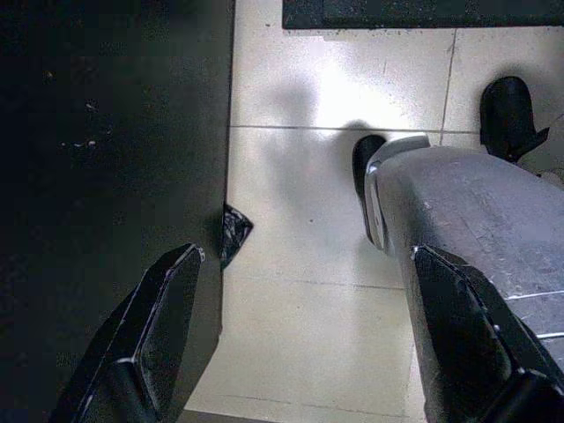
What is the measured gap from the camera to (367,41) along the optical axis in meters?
0.56

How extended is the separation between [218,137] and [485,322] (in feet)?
1.75

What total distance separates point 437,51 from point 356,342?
54.0cm

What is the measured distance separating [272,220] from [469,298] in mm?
584

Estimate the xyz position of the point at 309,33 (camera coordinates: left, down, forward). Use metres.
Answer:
(-0.039, -0.283, 0.570)

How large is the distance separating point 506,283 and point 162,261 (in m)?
0.10

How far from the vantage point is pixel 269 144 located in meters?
0.62

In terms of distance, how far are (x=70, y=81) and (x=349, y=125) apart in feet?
1.45

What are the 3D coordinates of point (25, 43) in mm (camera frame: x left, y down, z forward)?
(150, -97, 208)

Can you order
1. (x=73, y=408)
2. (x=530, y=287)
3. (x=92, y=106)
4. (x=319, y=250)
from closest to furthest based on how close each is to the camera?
(x=73, y=408), (x=530, y=287), (x=92, y=106), (x=319, y=250)

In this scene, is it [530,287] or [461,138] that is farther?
[461,138]

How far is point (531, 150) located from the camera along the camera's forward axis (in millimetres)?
541

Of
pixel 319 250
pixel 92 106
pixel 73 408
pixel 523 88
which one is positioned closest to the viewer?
pixel 73 408

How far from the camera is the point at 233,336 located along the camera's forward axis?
28.66 inches

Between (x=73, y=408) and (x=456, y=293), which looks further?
(x=456, y=293)

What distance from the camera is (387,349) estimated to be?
70.7cm

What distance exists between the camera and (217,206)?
61.0cm

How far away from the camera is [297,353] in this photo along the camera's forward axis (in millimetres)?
727

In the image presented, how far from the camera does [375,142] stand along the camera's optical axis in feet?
1.93

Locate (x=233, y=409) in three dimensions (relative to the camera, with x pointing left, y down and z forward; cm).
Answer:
(11.2, 42.7, 77.1)

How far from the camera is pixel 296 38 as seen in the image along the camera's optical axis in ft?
1.89

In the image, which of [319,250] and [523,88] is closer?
[523,88]
